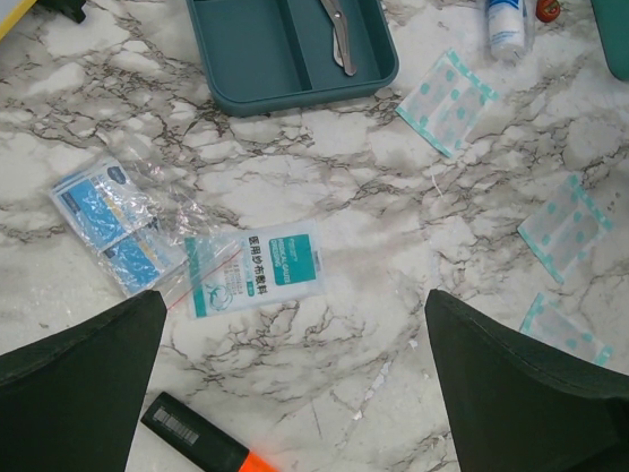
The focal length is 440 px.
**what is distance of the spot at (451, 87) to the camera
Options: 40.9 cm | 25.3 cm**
40.9 cm

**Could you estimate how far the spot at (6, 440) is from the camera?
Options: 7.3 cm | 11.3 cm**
7.3 cm

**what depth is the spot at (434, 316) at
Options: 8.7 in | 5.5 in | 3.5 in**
5.5 in

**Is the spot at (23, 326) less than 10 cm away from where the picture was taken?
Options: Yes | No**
No

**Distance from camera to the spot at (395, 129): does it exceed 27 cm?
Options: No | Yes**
Yes

